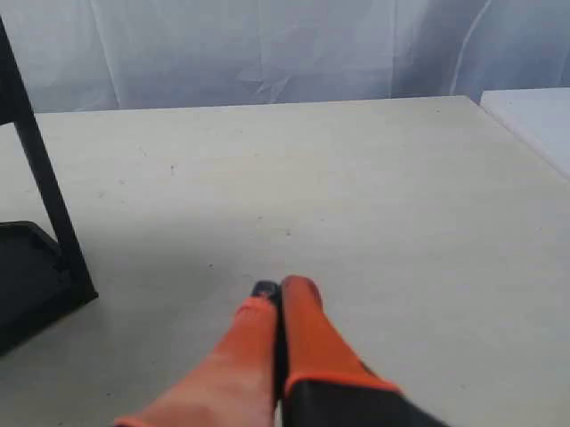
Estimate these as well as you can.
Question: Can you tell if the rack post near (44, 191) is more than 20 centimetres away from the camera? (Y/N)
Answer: Y.

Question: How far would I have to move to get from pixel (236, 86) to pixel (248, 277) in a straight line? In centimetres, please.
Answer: ~46 centimetres.

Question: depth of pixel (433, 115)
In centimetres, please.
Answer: ~63 centimetres.

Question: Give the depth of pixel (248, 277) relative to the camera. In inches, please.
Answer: ~15 inches.

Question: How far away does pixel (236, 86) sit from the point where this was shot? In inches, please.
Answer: ~29 inches.

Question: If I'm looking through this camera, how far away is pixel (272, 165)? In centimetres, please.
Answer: ~52 centimetres.

